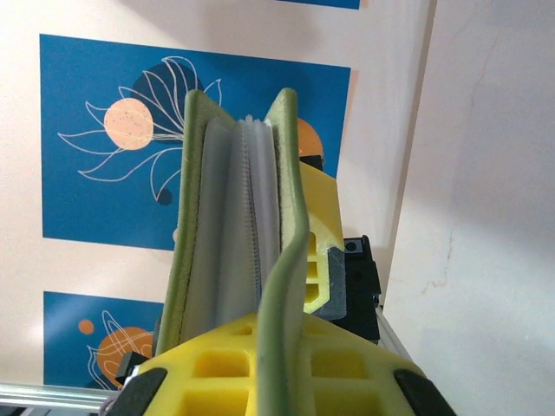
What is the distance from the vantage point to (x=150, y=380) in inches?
2.37

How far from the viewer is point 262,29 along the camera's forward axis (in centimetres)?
65.4

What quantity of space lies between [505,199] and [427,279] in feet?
0.656

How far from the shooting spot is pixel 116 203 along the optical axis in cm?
71.5

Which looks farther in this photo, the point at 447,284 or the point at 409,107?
the point at 409,107

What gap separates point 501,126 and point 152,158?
60.0 cm

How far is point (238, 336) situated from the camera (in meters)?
0.076

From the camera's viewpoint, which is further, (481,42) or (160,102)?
(160,102)

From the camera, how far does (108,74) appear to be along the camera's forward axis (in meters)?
0.668

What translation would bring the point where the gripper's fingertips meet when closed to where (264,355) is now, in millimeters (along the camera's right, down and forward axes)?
(-3, -7, -34)

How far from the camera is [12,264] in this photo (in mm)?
752

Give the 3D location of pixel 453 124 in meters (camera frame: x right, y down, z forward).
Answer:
(0.265, -0.125, 0.503)

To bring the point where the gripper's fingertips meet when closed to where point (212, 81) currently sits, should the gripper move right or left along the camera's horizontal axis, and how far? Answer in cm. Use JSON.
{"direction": "left", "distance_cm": 12.7}

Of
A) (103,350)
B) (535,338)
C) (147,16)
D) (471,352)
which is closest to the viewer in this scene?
(535,338)

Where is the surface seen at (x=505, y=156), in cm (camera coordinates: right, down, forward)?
(26.1, -5.9, 38.4)

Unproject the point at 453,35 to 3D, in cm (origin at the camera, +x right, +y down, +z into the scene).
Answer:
(28.0, -27.2, 53.1)

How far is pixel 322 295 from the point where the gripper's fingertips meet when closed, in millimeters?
40

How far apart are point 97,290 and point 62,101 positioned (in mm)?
407

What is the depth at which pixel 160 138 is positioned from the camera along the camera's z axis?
0.690m

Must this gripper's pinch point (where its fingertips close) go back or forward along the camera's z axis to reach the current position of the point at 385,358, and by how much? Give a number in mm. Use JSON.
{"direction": "back", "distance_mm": 26}

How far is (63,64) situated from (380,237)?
73.3cm

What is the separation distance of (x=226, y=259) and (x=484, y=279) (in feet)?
1.372

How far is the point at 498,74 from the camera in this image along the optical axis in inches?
16.21

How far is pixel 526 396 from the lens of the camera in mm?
320

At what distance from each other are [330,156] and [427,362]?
406mm

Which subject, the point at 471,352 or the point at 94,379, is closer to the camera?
the point at 471,352

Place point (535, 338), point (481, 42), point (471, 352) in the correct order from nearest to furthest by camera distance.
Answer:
1. point (535, 338)
2. point (471, 352)
3. point (481, 42)
